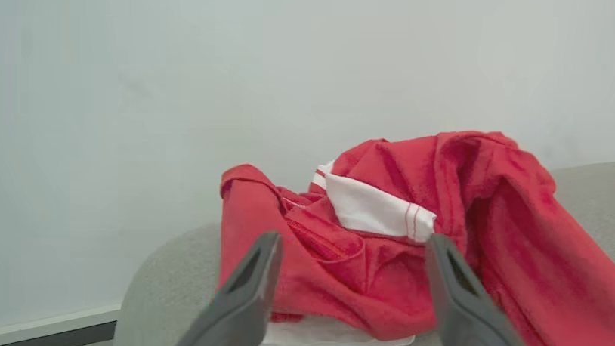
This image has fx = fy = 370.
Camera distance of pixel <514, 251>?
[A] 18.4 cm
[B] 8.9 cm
A
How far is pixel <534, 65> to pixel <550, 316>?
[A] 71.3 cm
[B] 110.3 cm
A
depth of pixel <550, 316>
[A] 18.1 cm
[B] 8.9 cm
A
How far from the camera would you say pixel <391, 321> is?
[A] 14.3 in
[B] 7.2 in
B
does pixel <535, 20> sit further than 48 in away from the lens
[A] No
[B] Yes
A
